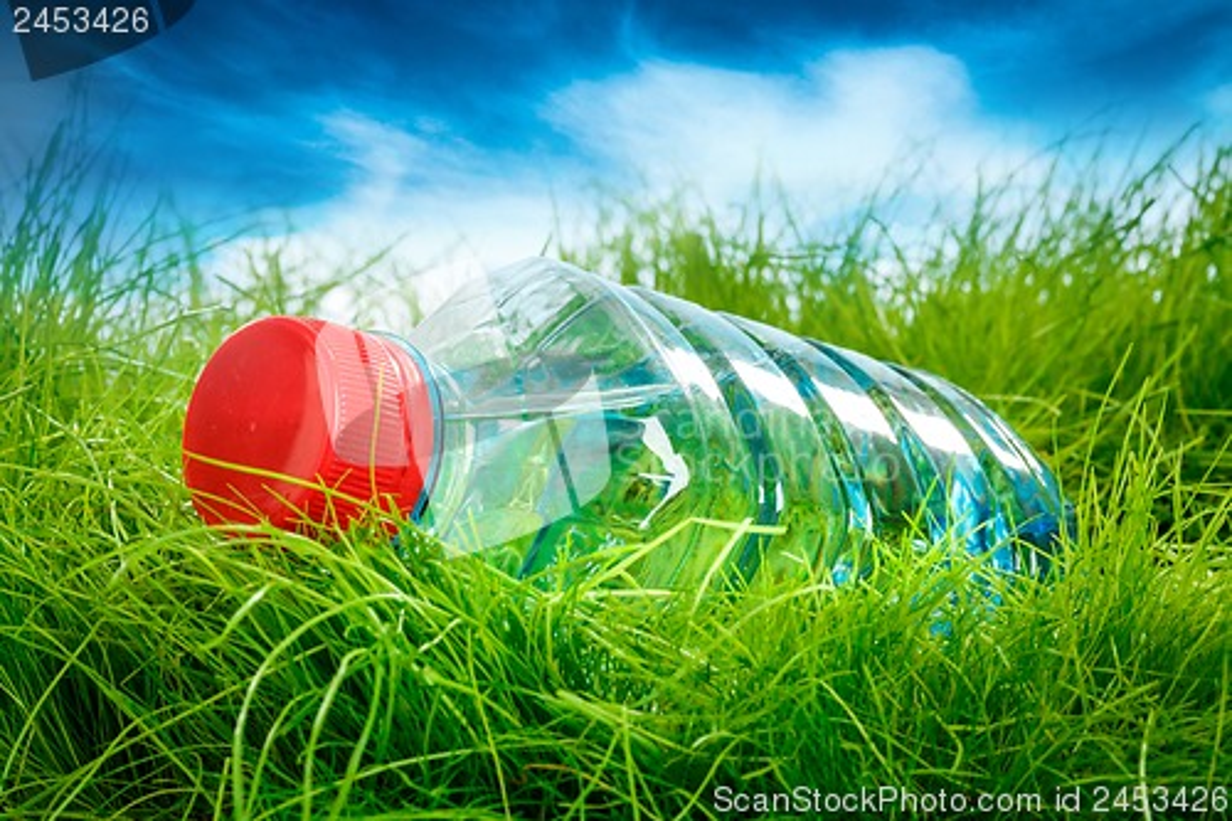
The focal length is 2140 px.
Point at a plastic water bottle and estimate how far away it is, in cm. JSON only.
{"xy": [607, 437], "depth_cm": 35.0}
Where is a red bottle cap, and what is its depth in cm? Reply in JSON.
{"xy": [306, 427], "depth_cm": 32.2}
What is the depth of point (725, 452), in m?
0.362
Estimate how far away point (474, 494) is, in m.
0.346
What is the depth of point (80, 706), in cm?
33.4
